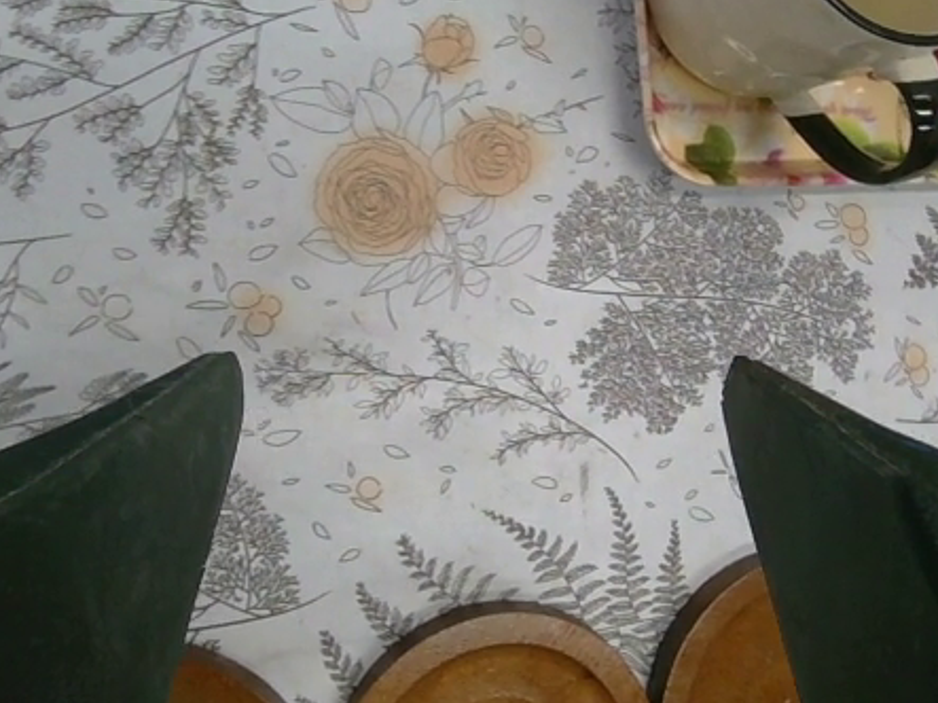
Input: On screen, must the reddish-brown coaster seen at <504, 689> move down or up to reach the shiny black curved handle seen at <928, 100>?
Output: up
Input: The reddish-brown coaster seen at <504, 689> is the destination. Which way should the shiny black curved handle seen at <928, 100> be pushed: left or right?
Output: left
